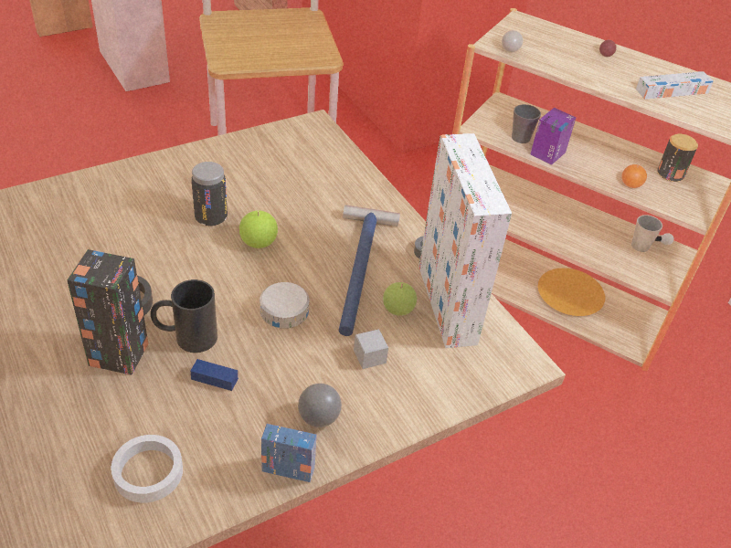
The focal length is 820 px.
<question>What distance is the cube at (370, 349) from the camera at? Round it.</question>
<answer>About 1.3 m.</answer>
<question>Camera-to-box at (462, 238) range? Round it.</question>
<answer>About 1.3 m.</answer>
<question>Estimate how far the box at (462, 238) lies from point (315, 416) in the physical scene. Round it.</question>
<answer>About 0.3 m.</answer>
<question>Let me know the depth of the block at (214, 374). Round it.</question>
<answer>About 1.3 m.</answer>
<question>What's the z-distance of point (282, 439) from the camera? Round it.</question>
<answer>About 1.1 m.</answer>
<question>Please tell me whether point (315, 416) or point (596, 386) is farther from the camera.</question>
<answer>Point (596, 386).</answer>
